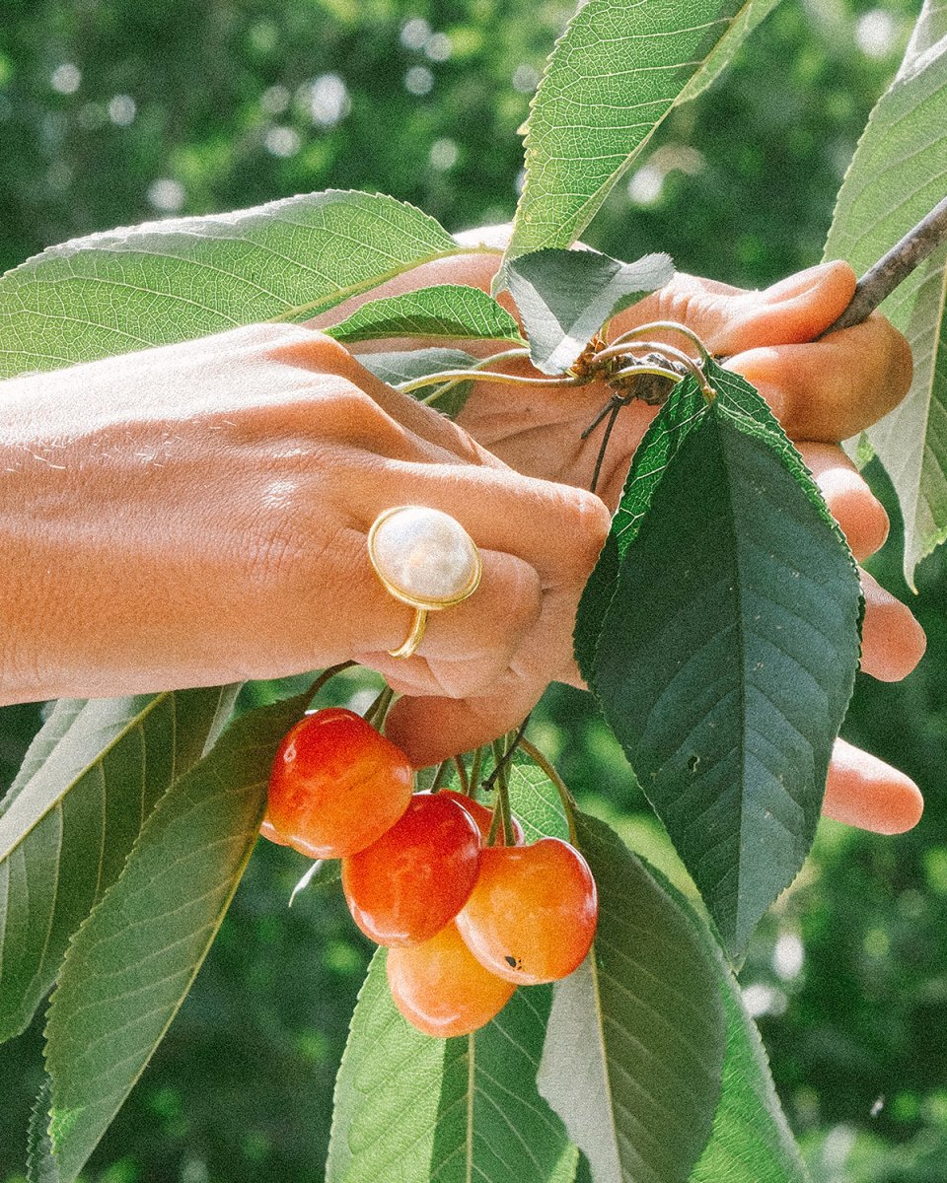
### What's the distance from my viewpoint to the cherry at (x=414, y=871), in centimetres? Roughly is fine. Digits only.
30

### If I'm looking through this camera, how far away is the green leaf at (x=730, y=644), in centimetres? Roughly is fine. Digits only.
25

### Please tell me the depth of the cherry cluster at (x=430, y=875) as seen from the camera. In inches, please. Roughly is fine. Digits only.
12

